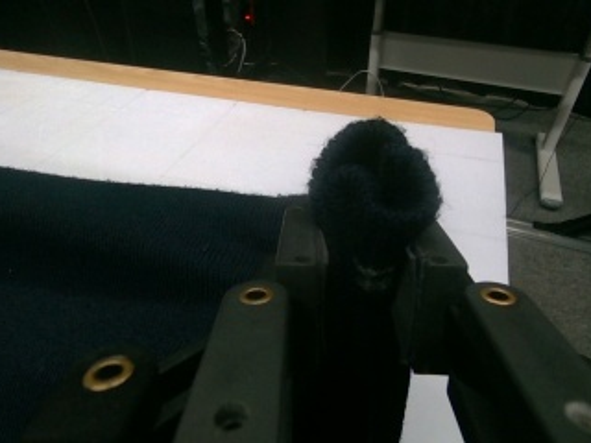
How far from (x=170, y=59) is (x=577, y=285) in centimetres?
162.8

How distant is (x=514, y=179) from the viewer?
1436 millimetres

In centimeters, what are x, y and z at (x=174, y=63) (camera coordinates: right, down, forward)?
(-48.4, -63.6, 164.7)

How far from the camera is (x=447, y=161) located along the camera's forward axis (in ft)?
1.155

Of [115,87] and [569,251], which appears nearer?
[115,87]

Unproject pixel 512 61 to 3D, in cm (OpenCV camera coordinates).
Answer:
(80.9, -59.6, 143.6)

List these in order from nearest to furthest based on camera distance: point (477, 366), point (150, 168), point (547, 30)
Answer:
point (477, 366) < point (150, 168) < point (547, 30)

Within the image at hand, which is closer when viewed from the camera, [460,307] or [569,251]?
[460,307]

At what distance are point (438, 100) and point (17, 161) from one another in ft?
5.898

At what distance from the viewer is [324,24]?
1584mm

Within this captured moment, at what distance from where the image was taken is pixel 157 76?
56.1cm

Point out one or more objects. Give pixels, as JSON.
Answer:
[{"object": "fabric", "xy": [375, 189]}]

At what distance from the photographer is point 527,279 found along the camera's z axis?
109.9cm

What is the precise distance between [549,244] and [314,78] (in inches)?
46.03

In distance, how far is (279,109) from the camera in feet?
1.442

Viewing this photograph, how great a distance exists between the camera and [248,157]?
370 mm

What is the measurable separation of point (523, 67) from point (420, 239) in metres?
1.683

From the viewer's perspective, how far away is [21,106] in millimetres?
470
